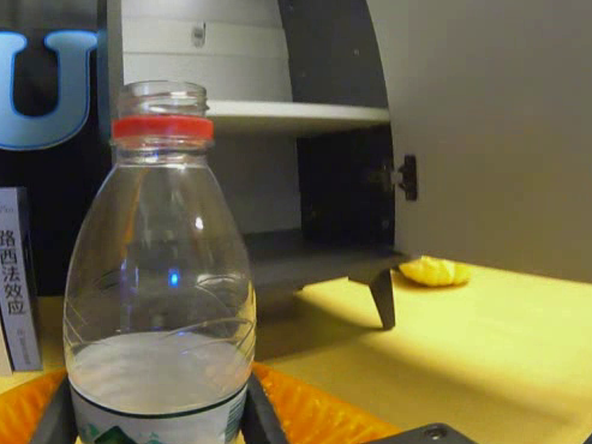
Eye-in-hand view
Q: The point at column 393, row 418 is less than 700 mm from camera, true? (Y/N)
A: Y
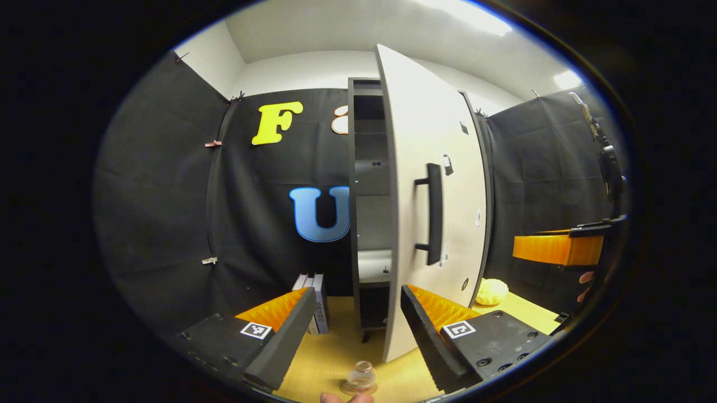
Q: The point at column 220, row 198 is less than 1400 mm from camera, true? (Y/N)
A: Y
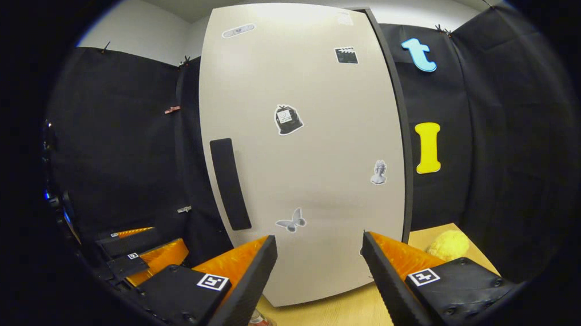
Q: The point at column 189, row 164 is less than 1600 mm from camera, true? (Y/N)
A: Y
